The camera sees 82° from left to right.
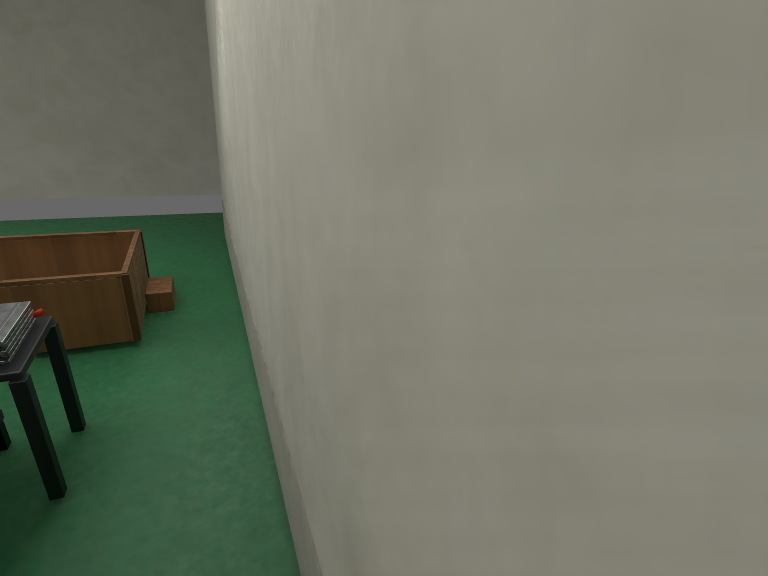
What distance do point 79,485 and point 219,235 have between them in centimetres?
386.4

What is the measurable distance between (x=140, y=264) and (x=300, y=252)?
301.9cm

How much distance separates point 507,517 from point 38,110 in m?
8.06

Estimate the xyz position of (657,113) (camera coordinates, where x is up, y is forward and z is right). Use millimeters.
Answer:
(91, 231, 143)

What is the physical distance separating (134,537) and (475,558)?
2015 millimetres

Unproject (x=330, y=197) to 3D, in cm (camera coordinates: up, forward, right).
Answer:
(17.2, 83.8, -10.1)

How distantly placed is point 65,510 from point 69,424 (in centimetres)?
54.7

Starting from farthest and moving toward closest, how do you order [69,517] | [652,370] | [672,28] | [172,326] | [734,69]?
[172,326], [69,517], [652,370], [672,28], [734,69]

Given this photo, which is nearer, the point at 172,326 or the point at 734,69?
the point at 734,69

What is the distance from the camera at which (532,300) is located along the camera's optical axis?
336 mm

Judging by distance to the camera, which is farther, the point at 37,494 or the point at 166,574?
the point at 37,494

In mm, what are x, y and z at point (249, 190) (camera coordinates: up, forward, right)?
(495, 2243, -683)

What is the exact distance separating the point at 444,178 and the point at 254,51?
1451mm

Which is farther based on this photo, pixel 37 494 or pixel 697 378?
pixel 37 494

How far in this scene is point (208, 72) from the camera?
673.6 cm

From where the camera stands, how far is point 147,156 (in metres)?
6.89

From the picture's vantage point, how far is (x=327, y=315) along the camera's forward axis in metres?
0.96

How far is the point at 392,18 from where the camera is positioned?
1.678 feet

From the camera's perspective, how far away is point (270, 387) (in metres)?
2.17

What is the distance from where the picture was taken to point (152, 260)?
185.22 inches

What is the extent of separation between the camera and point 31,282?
280.0cm

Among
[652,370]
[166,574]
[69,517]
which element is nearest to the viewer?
[652,370]

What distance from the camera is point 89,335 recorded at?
10.043 feet
